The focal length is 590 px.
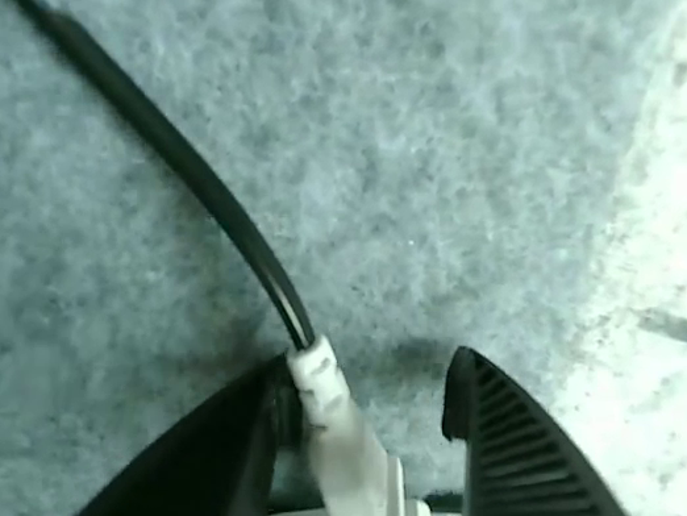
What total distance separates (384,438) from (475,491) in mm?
48

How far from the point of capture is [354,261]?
116mm

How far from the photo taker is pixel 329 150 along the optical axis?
0.107 metres

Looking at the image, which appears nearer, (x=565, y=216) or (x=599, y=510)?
(x=599, y=510)

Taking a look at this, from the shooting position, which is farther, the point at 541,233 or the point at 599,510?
the point at 541,233

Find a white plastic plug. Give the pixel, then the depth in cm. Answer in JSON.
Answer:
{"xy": [350, 481], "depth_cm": 10.5}

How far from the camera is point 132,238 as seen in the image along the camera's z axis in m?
0.112

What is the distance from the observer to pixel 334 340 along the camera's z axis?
12.2cm

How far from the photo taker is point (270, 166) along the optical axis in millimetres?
108

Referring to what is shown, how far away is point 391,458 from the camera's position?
0.117 m

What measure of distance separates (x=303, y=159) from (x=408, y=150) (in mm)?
19

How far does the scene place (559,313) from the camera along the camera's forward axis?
123 mm

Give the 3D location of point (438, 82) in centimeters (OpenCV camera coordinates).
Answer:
(1.7, -3.1, 10.4)

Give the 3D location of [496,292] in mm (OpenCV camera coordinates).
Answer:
(31, 7, 120)

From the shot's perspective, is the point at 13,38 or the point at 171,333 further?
the point at 171,333

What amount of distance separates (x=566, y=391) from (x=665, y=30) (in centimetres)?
7.4

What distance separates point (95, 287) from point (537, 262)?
87mm

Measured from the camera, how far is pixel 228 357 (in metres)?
0.123
